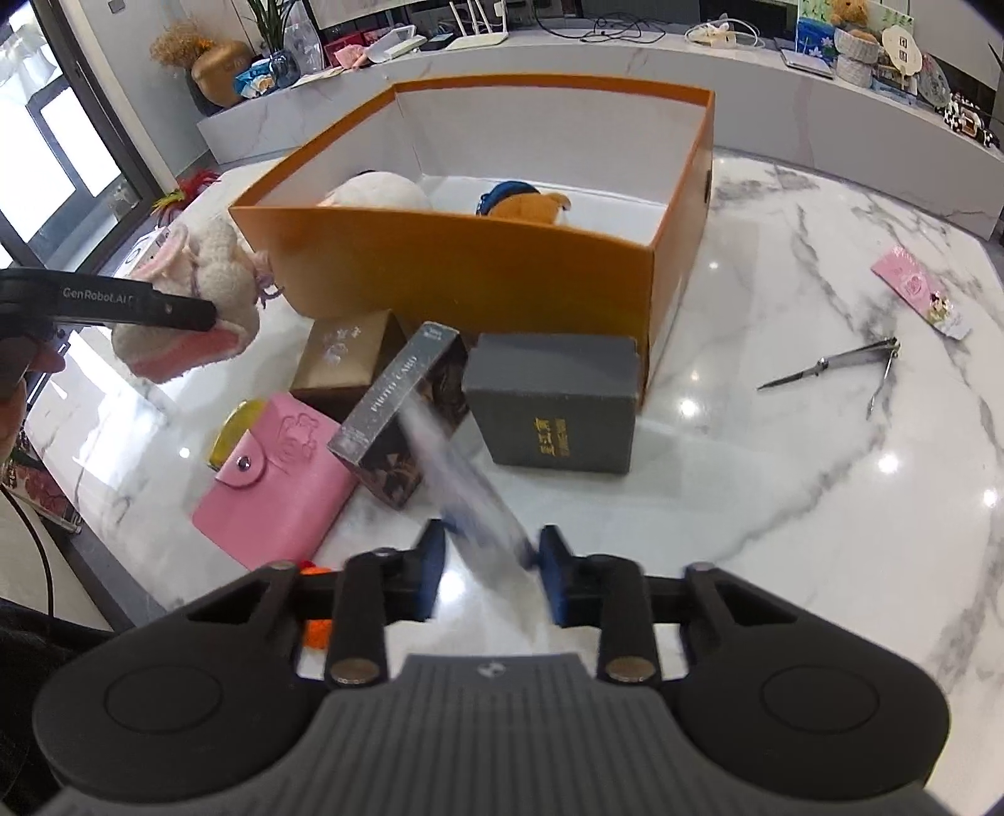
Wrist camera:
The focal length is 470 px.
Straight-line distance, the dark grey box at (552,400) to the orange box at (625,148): 25.8 cm.
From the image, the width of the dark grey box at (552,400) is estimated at 7.1 cm.
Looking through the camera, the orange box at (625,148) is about 31.8 cm away.
